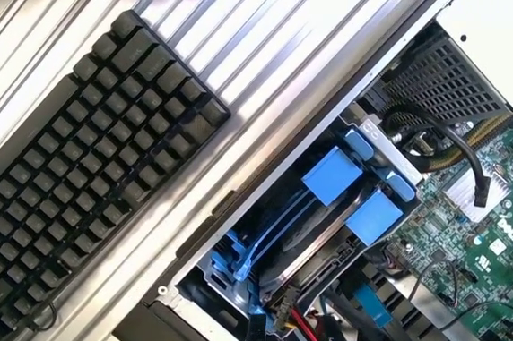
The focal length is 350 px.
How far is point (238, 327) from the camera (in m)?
0.19
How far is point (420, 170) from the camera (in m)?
0.25
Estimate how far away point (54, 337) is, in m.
0.36
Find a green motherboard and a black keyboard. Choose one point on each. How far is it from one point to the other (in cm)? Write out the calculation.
Green motherboard: at (439, 233), depth ≈ 32.8 cm
Black keyboard: at (113, 133), depth ≈ 29.6 cm
Offset in the image plane ≈ 30.3 cm
Depth offset = 32.8 − 29.6 = 3.2 cm
Total distance = √(offset in the image plane² + depth offset²) = √(30.3² + 3.2²) = 30.5 cm
